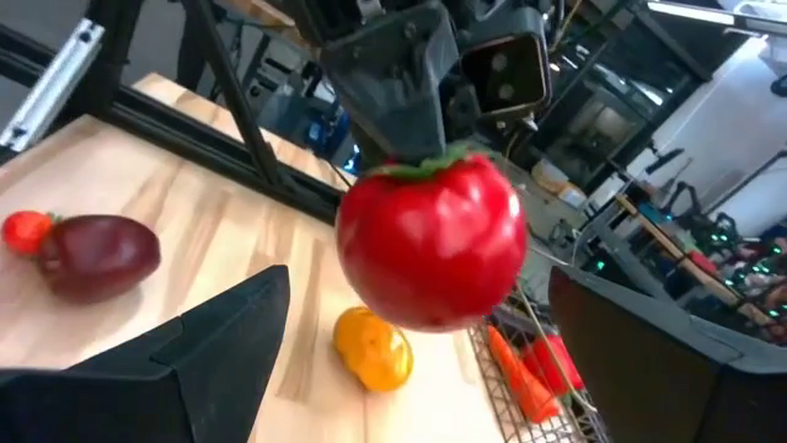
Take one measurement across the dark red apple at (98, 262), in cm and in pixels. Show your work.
Real size ≈ 6.3 cm
Opposite edges: (98, 215), (98, 300)
Size in the image = 300 − 215 = 85 px
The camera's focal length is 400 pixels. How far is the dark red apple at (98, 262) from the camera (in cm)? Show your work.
Depth = focal length × real size ÷ size in the image = 400 × 6.3 ÷ 85 = 29.6 cm
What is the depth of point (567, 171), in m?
4.978
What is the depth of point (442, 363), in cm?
49.5
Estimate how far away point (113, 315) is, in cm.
31.3
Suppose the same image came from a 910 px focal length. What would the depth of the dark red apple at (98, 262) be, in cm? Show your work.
Depth = focal length × real size ÷ size in the image = 910 × 6.3 ÷ 85 = 67.4 cm
